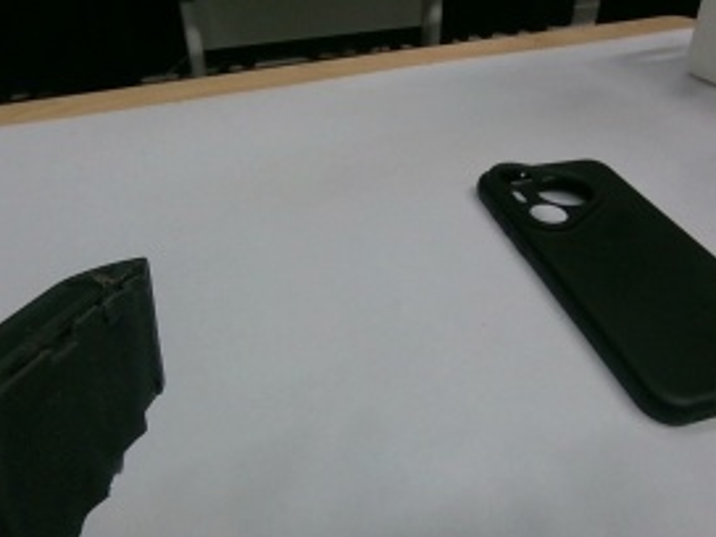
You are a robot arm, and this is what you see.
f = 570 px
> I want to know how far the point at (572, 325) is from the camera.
About 22.3cm.
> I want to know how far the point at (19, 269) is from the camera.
About 25.6cm.
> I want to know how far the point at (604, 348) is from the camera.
About 20.6cm.
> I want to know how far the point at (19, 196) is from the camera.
About 30.5cm.
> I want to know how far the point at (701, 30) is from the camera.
About 41.4cm.
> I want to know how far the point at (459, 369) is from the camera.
About 20.7cm.
